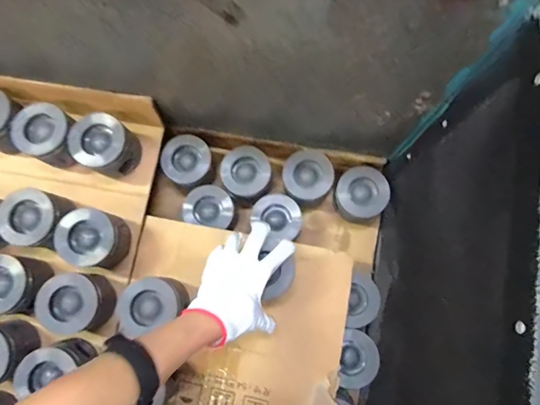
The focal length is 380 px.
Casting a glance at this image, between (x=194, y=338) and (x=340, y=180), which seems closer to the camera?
(x=194, y=338)

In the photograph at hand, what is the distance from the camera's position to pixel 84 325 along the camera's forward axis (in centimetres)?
55.8

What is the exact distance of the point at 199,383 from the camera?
0.610m

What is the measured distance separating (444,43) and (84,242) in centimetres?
55.0

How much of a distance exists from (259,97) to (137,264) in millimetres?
385

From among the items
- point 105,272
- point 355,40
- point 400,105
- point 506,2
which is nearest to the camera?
point 506,2

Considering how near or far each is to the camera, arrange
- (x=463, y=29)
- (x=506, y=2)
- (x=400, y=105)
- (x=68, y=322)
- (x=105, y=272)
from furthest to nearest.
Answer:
1. (x=105, y=272)
2. (x=68, y=322)
3. (x=400, y=105)
4. (x=463, y=29)
5. (x=506, y=2)

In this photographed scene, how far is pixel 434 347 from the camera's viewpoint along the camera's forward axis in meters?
0.596

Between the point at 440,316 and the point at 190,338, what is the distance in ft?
1.376

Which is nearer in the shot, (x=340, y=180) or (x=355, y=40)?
(x=355, y=40)

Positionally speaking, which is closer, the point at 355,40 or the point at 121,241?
the point at 355,40

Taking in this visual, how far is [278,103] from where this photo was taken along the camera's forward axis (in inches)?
29.44

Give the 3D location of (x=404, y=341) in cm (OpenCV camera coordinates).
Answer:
(22.9, 23.7, 64.5)

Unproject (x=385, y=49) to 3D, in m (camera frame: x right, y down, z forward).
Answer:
(0.118, -0.157, 0.388)

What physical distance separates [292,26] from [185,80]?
13.32 inches

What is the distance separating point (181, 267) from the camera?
2.132ft

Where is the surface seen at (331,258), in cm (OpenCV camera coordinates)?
(10.1, 9.3, 62.8)

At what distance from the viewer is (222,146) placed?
2.395 feet

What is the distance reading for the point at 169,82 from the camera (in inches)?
26.32

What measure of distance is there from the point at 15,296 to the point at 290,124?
555mm

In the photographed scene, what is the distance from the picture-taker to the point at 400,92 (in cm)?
46.6

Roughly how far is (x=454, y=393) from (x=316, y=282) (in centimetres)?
24.4

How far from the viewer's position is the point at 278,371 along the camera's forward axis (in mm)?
602
